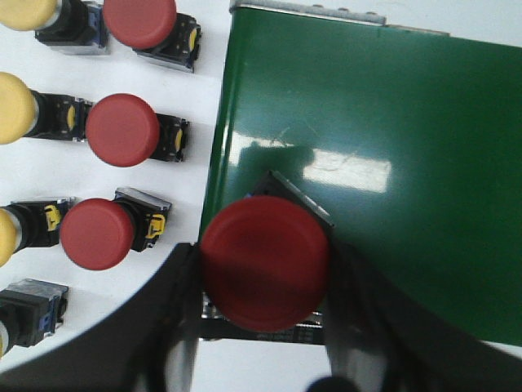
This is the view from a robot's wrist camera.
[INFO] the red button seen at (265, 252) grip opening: 1.4 inches
